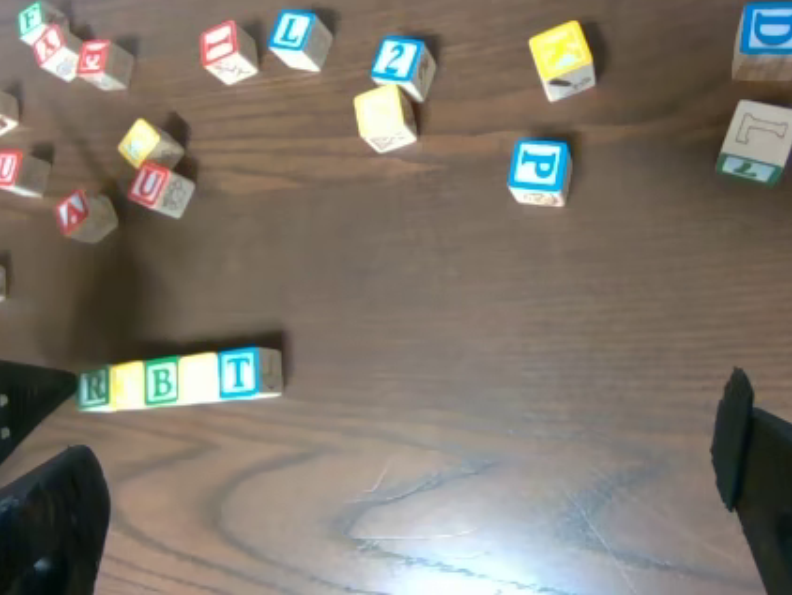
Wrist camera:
Turn the picture upside down. Is the red-lettered cube near <19, 171> now to the right or left of the yellow block near <562, 53>?
Right
Which of the yellow block near <562, 53> or the red-lettered cube near <19, 171> would a wiper moving downward from the image's top border reach sooner?
The yellow block
After a 180-degree roll of the camera about its lens axis, is the red-lettered cube near <19, 171> pictured to the right or left of the yellow block near <562, 53>?
Right
